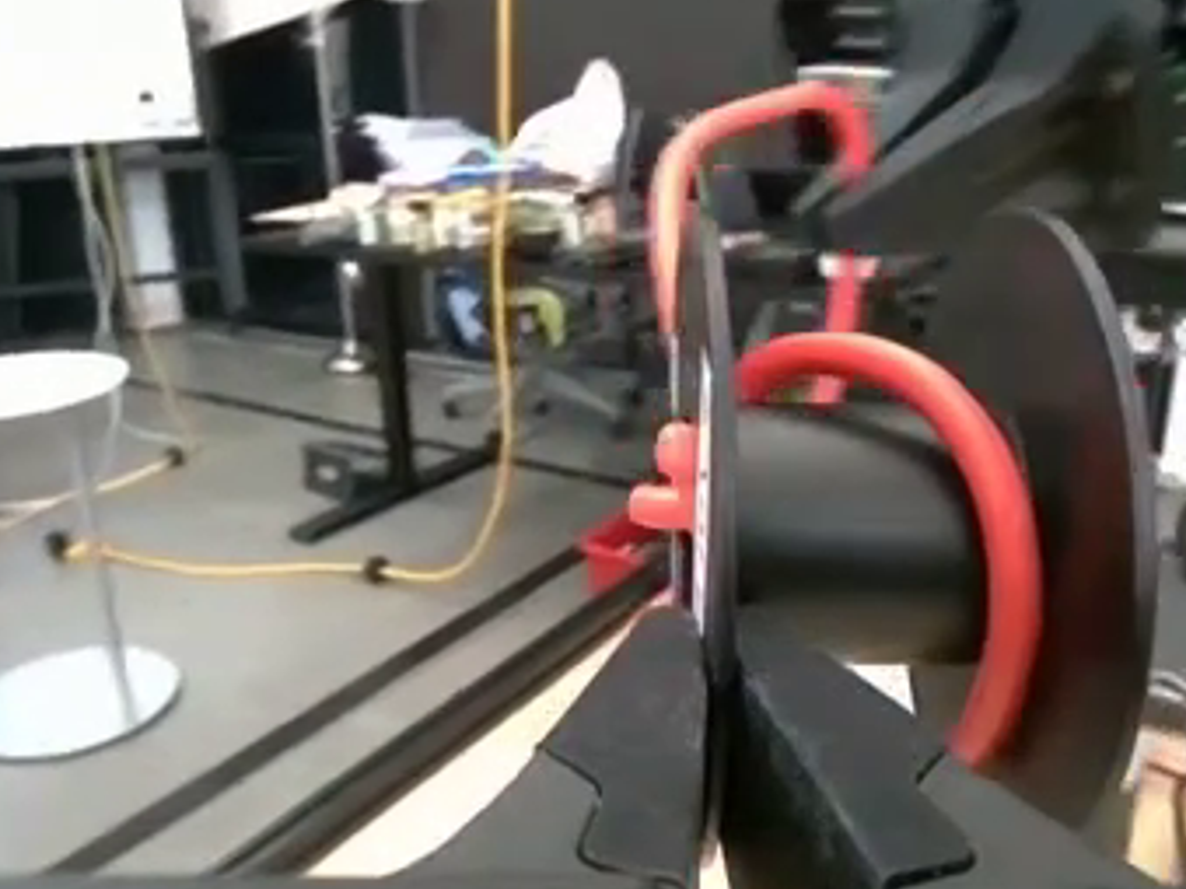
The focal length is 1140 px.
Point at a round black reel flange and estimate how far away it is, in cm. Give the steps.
Location: (1030, 334)
Endpoints: (1007, 215), (1104, 802)
Span in pixels = sqrt((1104 - 1007)**2 + (802 - 215)**2) = 595 px
Physical span ~ 6.7 cm
Distance from the camera = focal length * physical span / span in pixels = 1140 * 6.7 / 595 = 12.8 cm
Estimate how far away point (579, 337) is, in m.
3.696
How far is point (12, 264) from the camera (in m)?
4.641
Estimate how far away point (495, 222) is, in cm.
236.5
